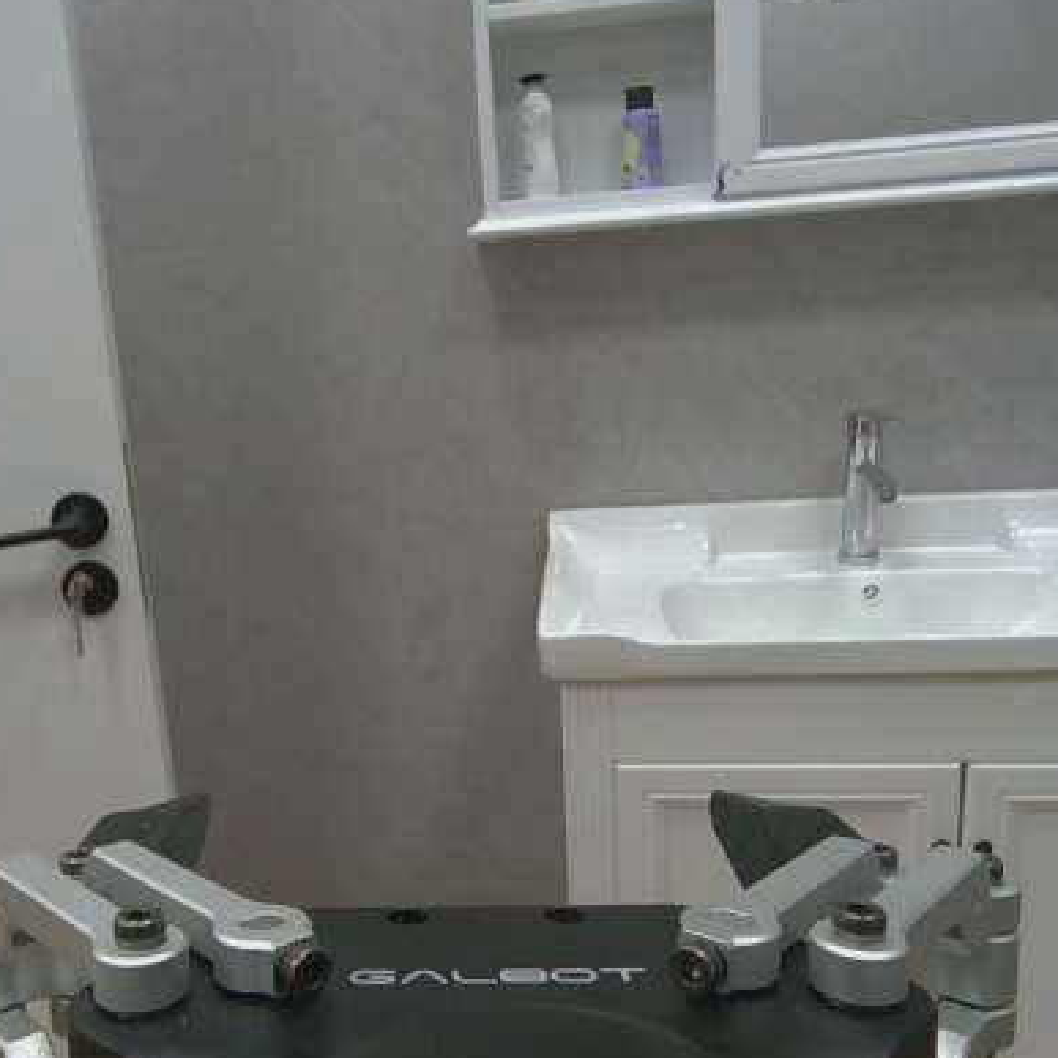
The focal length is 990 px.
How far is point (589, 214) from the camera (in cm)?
116.4
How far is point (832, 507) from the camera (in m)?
1.28
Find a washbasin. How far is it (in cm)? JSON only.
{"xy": [734, 586], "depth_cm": 123.5}
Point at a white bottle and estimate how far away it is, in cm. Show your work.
Pixel: (539, 107)
Opposite edges: (533, 74), (542, 194)
Apparent size = √((542 − 533)² + (194 − 74)²) = 120 px
True size ≈ 13.9 cm
Distance from the camera = focal length × true size ÷ apparent size = 990 × 13.9 ÷ 120 = 114.7 cm
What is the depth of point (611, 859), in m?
1.05
